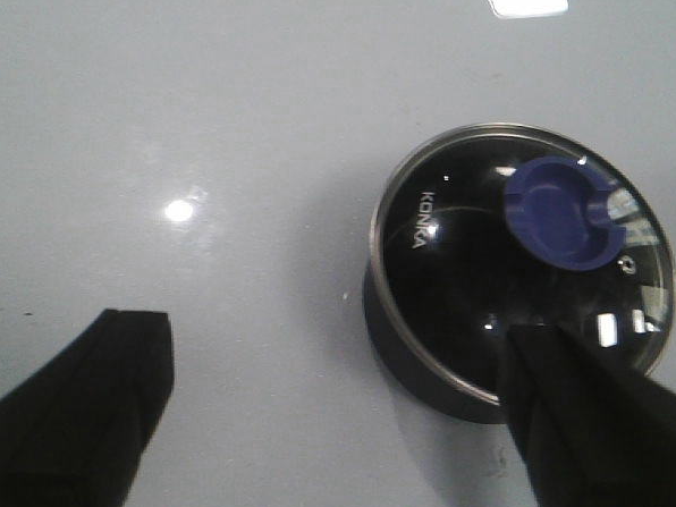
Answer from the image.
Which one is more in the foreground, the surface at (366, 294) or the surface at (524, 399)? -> the surface at (524, 399)
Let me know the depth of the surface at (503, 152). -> The depth is 34.3 centimetres.
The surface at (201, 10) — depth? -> I'd say 49.0 centimetres.
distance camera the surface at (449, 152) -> 34.0 centimetres, roughly.
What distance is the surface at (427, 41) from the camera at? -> That's 49.9 centimetres.
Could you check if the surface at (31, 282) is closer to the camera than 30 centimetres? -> no
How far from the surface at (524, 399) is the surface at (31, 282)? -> The distance is about 36.3 centimetres.
